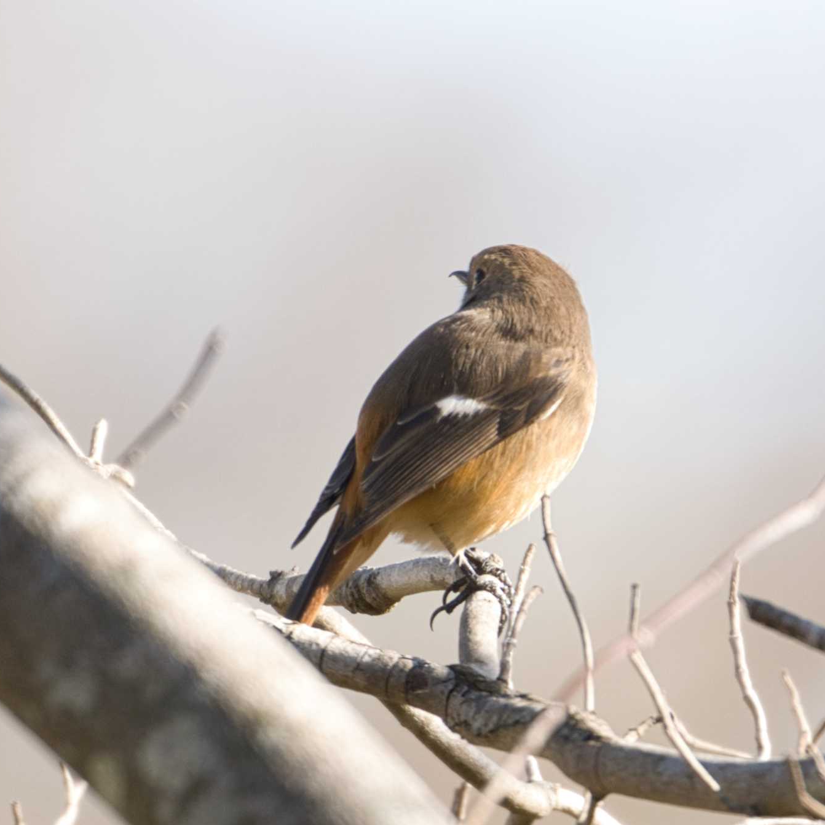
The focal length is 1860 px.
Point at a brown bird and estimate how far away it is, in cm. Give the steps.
Pixel: (461, 423)
Opposite edges: (307, 623), (575, 283)
Size in the image = √((575 - 307)² + (623 - 283)²) = 433 px
Physical size ≈ 11.3 cm
Distance = focal length × physical size / size in the image = 1860 × 11.3 / 433 = 48.5 cm
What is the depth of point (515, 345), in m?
0.502
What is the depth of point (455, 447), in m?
0.473
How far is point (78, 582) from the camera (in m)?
0.231
